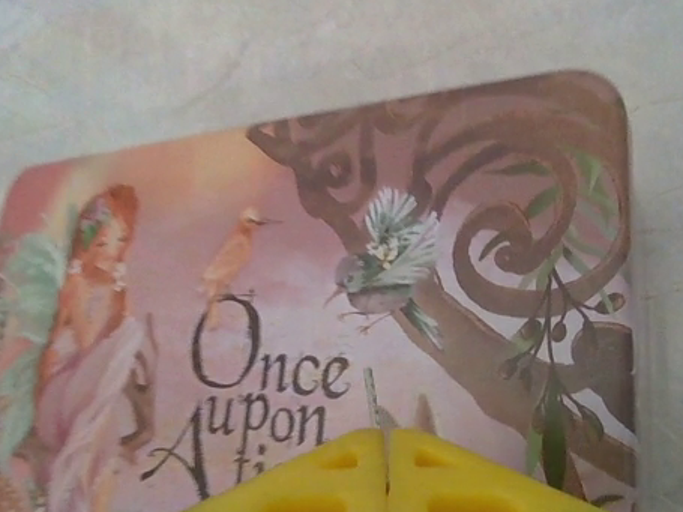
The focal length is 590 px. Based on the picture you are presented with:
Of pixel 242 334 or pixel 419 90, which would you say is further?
pixel 419 90

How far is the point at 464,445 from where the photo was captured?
0.126m

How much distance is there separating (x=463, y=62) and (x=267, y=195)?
12.4 cm

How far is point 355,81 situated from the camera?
11.15 inches

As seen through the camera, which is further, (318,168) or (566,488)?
(318,168)

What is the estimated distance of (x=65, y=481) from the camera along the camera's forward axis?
0.195 metres

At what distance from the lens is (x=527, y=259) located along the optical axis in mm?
128

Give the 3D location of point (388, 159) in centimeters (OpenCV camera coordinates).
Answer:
(1.3, -2.6, 16.2)

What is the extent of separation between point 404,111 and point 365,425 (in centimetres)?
8.4

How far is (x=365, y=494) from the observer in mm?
72

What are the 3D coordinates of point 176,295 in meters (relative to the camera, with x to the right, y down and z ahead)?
(-0.052, 0.012, 0.190)

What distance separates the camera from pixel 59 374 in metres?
0.208

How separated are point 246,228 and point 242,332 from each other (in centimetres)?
3.3

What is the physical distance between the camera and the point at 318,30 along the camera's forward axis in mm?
305

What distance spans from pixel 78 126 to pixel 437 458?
1.265ft

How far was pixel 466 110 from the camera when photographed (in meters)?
0.151

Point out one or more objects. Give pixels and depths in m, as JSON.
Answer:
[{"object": "key", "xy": [371, 404], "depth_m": 0.144}]
